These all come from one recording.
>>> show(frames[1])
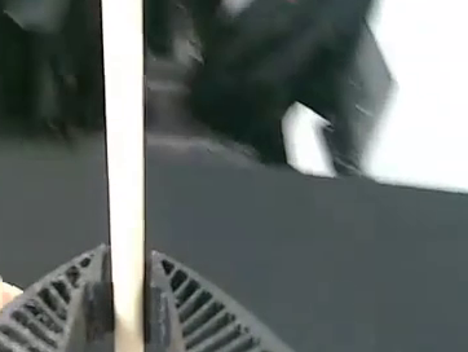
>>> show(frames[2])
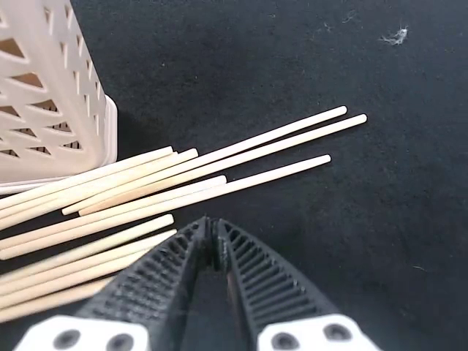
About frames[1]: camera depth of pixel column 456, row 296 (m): 0.438
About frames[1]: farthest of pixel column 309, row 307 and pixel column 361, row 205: pixel column 361, row 205
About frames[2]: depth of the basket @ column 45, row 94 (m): 0.141
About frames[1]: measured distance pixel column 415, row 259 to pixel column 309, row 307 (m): 0.093
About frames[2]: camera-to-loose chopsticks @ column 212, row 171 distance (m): 0.201
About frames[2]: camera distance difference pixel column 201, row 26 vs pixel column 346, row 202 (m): 0.066
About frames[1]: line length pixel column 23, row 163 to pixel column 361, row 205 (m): 0.277
